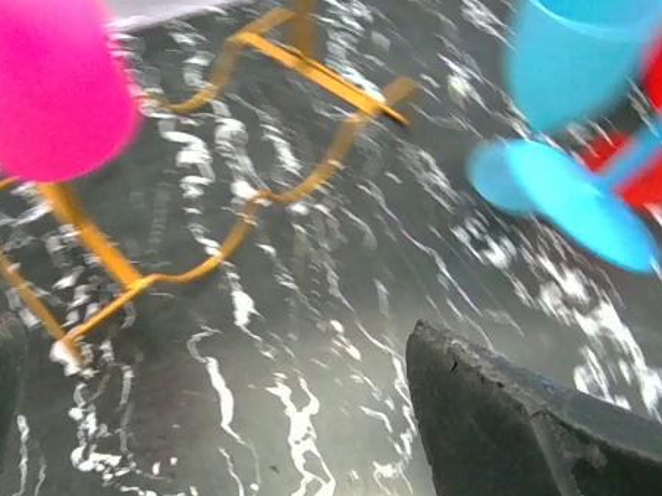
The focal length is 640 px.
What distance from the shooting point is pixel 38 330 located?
0.433 m

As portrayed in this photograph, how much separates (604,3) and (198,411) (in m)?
0.373

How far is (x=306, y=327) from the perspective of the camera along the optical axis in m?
0.447

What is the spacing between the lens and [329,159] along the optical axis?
541 mm

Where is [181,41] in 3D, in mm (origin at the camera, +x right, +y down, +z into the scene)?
(-151, -208, 627)

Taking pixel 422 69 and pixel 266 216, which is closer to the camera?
pixel 266 216

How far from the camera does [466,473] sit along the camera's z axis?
11.9cm

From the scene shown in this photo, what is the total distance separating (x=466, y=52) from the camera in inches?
24.66

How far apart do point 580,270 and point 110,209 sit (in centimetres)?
35.9

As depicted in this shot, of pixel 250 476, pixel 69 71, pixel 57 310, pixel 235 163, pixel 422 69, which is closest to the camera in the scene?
pixel 69 71

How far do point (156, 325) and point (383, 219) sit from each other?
7.58 inches

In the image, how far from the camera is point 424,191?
0.525m

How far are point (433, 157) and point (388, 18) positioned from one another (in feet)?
0.630

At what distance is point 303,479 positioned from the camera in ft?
1.271

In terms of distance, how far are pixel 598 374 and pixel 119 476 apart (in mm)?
313

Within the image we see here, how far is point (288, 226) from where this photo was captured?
1.636 ft

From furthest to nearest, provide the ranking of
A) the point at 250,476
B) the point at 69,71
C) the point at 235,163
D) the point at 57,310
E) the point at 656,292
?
the point at 235,163 > the point at 656,292 > the point at 57,310 > the point at 250,476 > the point at 69,71

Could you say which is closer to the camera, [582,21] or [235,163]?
[582,21]

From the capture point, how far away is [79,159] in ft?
0.923

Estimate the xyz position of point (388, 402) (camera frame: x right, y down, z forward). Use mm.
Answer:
(35, 100, 420)

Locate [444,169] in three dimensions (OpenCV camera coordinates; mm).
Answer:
(89, -64, 540)

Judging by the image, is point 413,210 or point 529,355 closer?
point 529,355

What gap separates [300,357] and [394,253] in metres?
0.111
